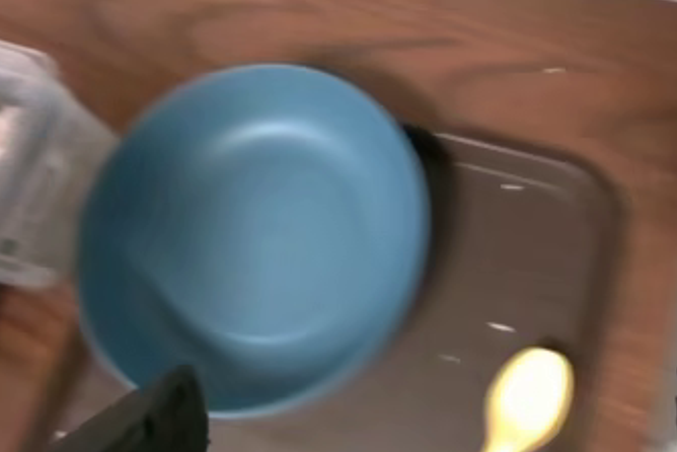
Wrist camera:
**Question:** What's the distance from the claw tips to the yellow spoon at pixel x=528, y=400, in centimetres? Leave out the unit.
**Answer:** 27.7

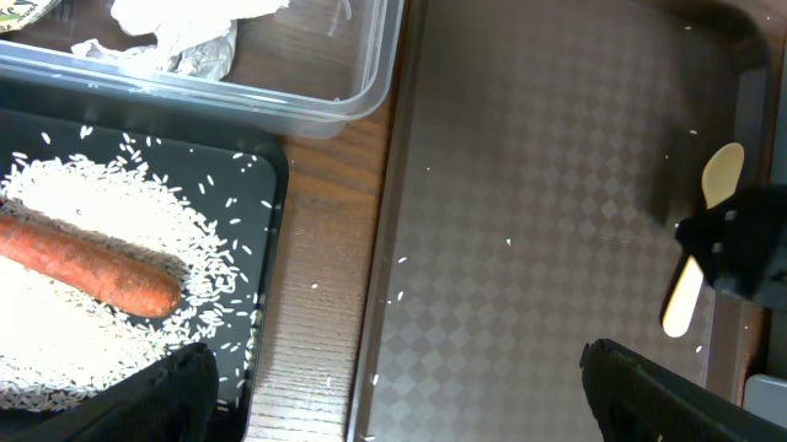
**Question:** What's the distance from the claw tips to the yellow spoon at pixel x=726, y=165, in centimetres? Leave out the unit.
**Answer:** 35.1

